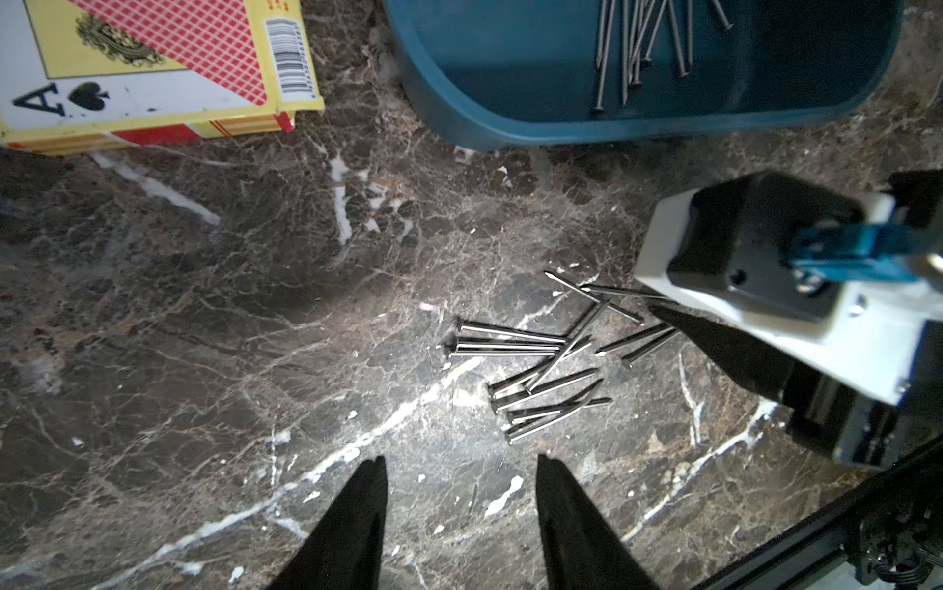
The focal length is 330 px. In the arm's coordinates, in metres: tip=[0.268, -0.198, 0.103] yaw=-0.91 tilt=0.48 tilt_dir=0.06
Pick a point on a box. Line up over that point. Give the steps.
Box: at (448, 111)
Where the gripper would land: (418, 372)
Gap right in the image ≈ 0.003 m
Gap up in the image ≈ 0.104 m
Image right, in the arm's axes = (cos(yaw), sin(yaw)) = (cos(-0.91), sin(-0.91)) = (0.614, -0.790)
Image up, in the arm's axes = (-sin(yaw), cos(yaw)) = (0.790, 0.614)
Move = gap right × image right + gap up × image up = 0.003 × (0.614, -0.790) + 0.104 × (0.790, 0.614) = (0.084, 0.061) m
Goal = tip + move = (0.268, -0.198) + (0.084, 0.061) = (0.352, -0.137) m
Distance to move = √(0.084² + 0.061²) = 0.104 m
Already lined up (within 0.02 m)? 0.104 ≥ 0.02, so no
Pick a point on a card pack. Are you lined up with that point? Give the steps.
Card pack: at (153, 67)
Where the gripper would land: (418, 372)
Gap right in the image ≈ -0.099 m
Gap up in the image ≈ 0.123 m
Image right, in the arm's axes = (cos(yaw), sin(yaw)) = (cos(-0.91), sin(-0.91)) = (0.614, -0.790)
Image up, in the arm's axes = (-sin(yaw), cos(yaw)) = (0.790, 0.614)
Move = gap right × image right + gap up × image up = -0.099 × (0.614, -0.790) + 0.123 × (0.790, 0.614) = (0.036, 0.154) m
Goal = tip + move = (0.268, -0.198) + (0.036, 0.154) = (0.304, -0.044) m
Distance to move = √(0.036² + 0.154²) = 0.158 m
Lined up (within 0.02 m)? 0.158 ≥ 0.02, so no
